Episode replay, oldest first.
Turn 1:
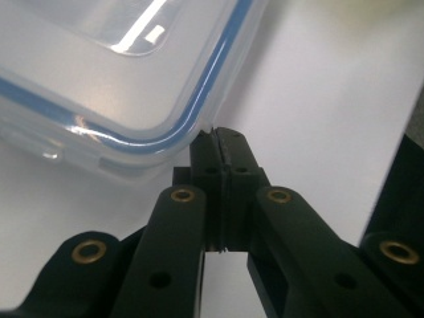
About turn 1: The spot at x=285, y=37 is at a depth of 19 cm.
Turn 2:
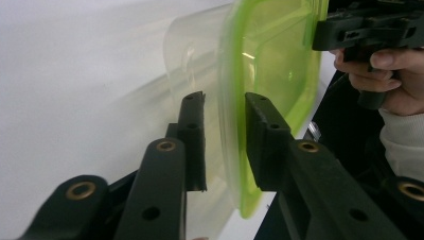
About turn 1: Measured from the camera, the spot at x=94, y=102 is 15 cm away.
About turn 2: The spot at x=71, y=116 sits 11 cm from the camera.
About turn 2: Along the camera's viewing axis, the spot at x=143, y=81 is 15 cm out.
